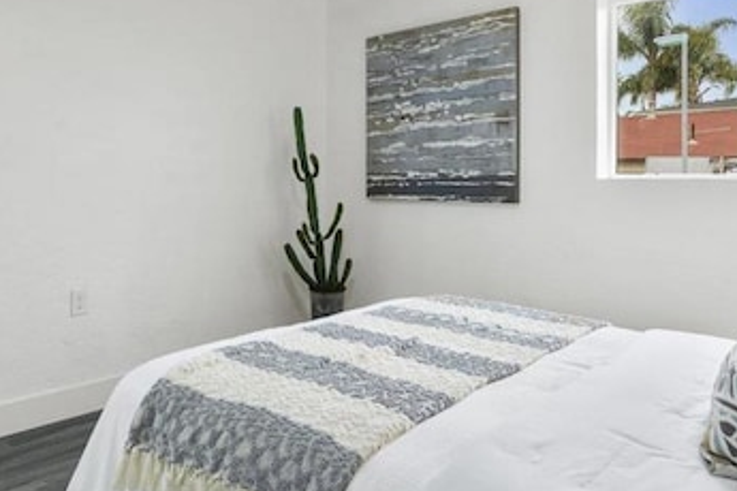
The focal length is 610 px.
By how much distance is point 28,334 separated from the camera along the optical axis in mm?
2771

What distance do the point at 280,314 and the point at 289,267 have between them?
1.00 feet

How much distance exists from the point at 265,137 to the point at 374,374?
2456 millimetres

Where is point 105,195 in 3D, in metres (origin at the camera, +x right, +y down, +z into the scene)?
(-1.33, -0.26, 2.99)

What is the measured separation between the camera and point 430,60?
11.4ft

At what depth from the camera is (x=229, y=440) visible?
4.27ft

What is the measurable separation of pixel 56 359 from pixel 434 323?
189 centimetres

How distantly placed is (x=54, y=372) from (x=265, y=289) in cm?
130

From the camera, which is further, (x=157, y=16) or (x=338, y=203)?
(x=338, y=203)

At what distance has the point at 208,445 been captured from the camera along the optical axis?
1.32 metres

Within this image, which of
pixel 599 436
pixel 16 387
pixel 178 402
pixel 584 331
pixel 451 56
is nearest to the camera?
pixel 599 436

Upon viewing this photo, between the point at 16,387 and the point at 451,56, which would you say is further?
the point at 451,56

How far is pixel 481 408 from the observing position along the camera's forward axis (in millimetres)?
1395

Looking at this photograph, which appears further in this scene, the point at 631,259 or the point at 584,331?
the point at 631,259

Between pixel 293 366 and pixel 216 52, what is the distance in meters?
2.38

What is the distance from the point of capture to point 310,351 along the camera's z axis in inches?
69.4

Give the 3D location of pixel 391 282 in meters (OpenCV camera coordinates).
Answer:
(0.13, 0.21, 3.81)

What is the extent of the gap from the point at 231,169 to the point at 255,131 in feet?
0.97

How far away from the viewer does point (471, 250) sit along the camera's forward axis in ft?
11.2

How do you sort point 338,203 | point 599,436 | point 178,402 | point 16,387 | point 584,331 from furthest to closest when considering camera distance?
point 338,203 > point 16,387 > point 584,331 > point 178,402 > point 599,436

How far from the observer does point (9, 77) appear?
2.59 m

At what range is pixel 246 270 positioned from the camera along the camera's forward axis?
3690mm

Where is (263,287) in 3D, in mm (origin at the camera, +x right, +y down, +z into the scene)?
(-661, 245, 3806)
